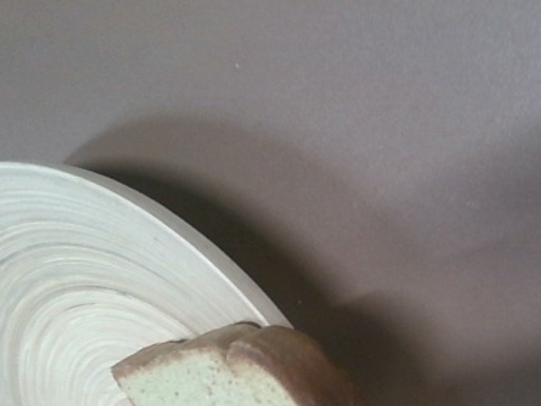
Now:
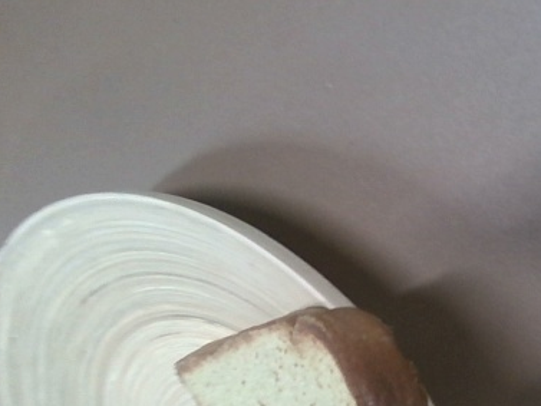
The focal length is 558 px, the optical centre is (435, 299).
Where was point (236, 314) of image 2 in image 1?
[148, 288]
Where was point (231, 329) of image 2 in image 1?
[145, 303]
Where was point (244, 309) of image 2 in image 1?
[156, 283]
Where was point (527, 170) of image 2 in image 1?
[422, 158]
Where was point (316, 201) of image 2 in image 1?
[227, 179]
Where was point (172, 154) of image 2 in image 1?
[85, 124]
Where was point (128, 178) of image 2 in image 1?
[39, 146]
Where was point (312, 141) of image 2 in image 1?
[222, 120]
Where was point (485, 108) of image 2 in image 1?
[384, 97]
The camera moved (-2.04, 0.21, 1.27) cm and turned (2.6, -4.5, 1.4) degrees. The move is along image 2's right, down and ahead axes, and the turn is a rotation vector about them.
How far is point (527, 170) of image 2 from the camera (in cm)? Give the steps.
Same point in image 1: (422, 158)
Lens distortion: small
Corrected for the turn = (422, 158) rotated by (-2.6, 4.5, -1.4) degrees = (463, 184)
Disparity in x = 463 - 527 = -64 px
Pixels from centre = 463 - 435 = 28 px
Depth = (focal length · move right - pixels from centre · move ahead) / disparity = (558 · (-2.04) - 28 · 1.27) / (-64) = (-1138.32 - 35.56) / (-64) = -1173.88 / (-64) = 18.3 cm
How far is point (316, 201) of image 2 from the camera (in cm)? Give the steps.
Same point in image 1: (227, 179)
Lens distortion: small
Corrected for the turn = (227, 179) rotated by (-2.6, 4.5, -1.4) degrees = (275, 212)
Disparity in x = 275 - 316 = -41 px
Pixels from centre = 275 - 435 = -160 px
Depth = (focal length · move right - pixels from centre · move ahead) / disparity = (558 · (-2.04) - (-160) · 1.27) / (-41) = (-1138.32 - (-203.2)) / (-41) = -935.12 / (-41) = 22.8 cm
